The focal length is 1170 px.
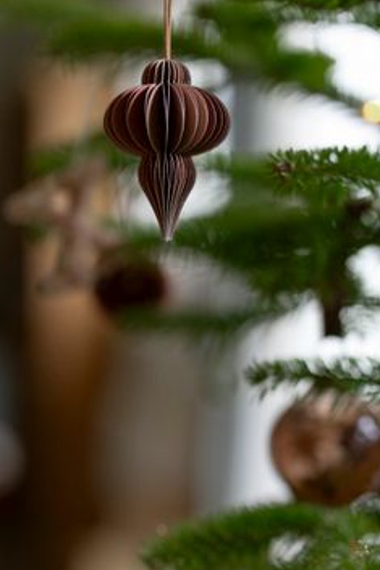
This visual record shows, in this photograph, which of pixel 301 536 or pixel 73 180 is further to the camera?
pixel 73 180

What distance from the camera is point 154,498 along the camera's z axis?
2.54m

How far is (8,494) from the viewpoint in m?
3.20

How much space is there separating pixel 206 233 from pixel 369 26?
0.48ft

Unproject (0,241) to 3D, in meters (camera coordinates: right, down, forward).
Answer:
(-0.56, -0.13, 3.46)

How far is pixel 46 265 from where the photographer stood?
260 cm

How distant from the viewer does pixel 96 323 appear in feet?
8.76

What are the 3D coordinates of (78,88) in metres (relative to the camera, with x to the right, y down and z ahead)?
(-0.25, -0.44, 2.60)

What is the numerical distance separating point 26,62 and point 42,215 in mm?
2805

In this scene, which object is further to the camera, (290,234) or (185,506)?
(185,506)

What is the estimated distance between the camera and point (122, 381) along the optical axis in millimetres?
2578

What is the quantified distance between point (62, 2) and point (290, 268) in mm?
192

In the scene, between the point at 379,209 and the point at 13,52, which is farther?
the point at 13,52

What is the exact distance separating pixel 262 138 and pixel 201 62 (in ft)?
3.83

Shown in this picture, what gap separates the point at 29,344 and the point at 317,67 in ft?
8.54

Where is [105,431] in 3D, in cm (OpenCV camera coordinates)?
(-19, 32, 261)

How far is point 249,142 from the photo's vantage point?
178 cm

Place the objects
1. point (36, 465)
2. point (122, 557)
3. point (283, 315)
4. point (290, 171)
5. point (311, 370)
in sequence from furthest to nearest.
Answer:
point (36, 465) → point (122, 557) → point (283, 315) → point (311, 370) → point (290, 171)

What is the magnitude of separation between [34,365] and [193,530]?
2.58 meters

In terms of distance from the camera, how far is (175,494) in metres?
2.50

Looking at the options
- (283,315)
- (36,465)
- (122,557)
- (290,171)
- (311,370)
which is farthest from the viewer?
(36,465)

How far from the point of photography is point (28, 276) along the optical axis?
3.06 meters

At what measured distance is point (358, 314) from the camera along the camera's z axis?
1.82 feet
